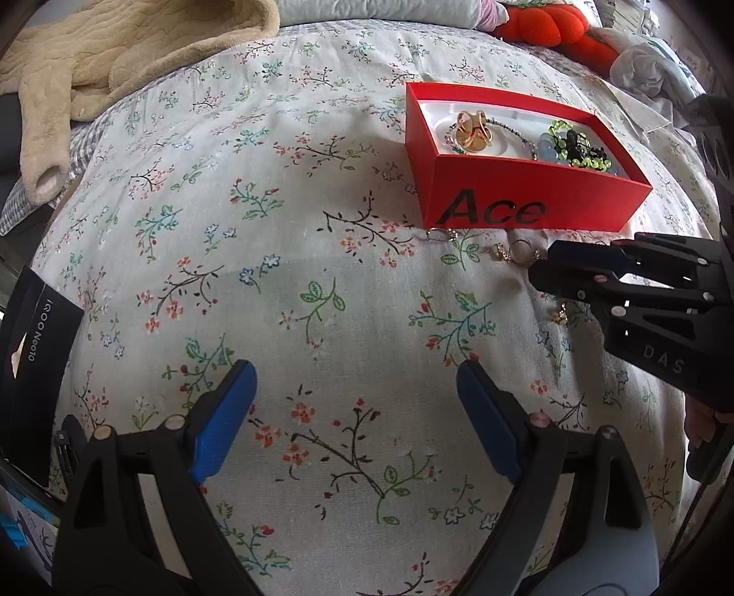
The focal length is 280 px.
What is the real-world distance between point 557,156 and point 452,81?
24.2cm

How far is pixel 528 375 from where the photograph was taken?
0.119m

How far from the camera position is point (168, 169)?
0.200 m

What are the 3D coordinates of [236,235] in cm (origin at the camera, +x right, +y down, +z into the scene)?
(-7.2, -3.2, 15.9)

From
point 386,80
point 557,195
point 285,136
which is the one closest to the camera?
point 557,195

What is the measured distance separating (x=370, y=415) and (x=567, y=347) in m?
0.115

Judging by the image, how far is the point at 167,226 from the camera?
0.551ft

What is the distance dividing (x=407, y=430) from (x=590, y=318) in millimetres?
127

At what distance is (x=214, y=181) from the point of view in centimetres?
18.6

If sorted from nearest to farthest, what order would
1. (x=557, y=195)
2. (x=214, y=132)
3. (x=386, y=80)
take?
(x=557, y=195) → (x=214, y=132) → (x=386, y=80)

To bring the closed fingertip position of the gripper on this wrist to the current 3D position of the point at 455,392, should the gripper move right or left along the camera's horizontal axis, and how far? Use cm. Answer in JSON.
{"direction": "right", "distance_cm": 4.7}

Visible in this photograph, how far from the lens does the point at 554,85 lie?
28.8 centimetres

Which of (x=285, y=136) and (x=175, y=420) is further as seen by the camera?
(x=285, y=136)

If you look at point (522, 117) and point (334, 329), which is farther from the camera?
point (522, 117)

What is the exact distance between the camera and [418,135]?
0.147 m

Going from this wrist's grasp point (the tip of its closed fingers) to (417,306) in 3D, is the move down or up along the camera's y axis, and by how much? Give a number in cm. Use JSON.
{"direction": "up", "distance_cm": 2.6}

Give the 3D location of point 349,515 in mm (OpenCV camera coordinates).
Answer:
(-2, 93, 89)

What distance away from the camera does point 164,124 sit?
0.972ft

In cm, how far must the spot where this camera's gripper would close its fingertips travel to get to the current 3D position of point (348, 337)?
1.2

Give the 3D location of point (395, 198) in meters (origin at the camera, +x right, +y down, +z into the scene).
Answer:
(0.026, -0.057, 0.171)

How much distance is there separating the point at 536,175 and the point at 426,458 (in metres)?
0.148

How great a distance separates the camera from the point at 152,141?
25.1cm

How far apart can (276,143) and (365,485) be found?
0.238m

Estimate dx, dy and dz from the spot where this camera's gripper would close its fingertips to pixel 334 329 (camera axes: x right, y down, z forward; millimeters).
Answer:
(-9, -15, 3)

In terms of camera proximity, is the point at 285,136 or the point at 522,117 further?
the point at 285,136

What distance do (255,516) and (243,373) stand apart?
6.7cm

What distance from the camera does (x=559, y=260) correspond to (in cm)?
13.2
